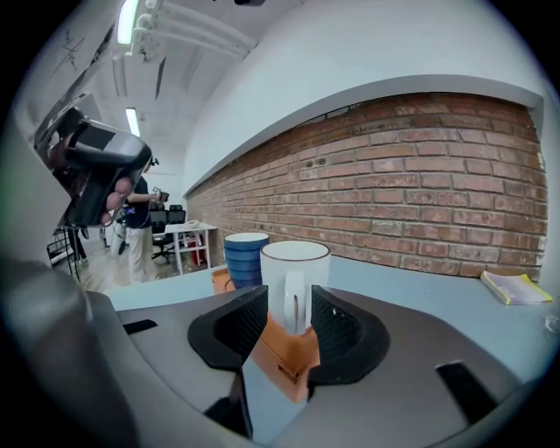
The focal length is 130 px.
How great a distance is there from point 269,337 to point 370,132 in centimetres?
67.6

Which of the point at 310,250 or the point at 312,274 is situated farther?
the point at 310,250

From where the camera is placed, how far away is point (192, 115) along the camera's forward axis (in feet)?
6.83

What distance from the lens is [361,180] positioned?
46.8 centimetres

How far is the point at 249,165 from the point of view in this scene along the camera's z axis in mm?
982

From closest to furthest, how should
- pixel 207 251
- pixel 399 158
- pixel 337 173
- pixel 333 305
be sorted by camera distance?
1. pixel 333 305
2. pixel 399 158
3. pixel 337 173
4. pixel 207 251

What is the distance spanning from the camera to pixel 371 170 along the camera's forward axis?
0.44 metres

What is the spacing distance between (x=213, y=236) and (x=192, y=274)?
1.50 metres

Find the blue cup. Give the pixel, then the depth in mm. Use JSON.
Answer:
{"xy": [245, 256], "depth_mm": 182}

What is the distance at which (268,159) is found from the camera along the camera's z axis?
2.725ft

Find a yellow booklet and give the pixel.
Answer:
[515,286]

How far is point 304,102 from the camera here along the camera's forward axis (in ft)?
1.50

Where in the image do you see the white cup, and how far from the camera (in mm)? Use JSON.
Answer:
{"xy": [296, 262], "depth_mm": 108}

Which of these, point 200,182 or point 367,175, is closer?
point 367,175

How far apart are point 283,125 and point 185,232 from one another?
1.52m

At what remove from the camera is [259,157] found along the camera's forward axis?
89.7cm

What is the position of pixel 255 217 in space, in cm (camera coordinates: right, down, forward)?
(-21.7, -3.7, 95.3)

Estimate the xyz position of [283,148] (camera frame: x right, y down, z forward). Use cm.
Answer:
(-1.0, -44.6, 73.3)

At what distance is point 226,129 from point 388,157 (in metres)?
1.27

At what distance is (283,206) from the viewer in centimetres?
76.3
